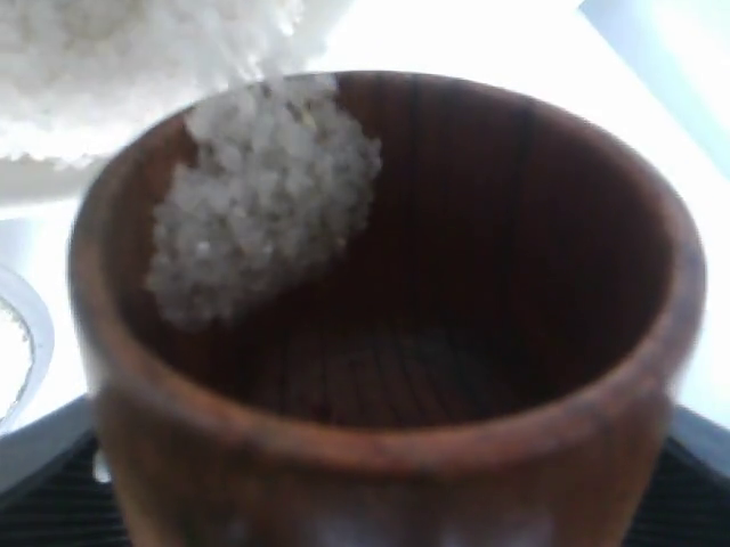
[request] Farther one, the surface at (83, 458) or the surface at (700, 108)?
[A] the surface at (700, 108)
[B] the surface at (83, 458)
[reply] A
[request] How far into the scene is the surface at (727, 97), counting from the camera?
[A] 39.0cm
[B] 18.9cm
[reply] A
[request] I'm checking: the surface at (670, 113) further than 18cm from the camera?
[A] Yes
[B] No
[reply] A
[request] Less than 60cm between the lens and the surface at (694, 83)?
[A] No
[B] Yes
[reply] B
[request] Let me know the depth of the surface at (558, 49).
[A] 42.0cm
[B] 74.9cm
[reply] A
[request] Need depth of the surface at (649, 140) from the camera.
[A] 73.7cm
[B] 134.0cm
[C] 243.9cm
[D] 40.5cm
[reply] D
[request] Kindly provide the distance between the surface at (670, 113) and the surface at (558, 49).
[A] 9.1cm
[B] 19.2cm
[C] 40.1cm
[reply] A
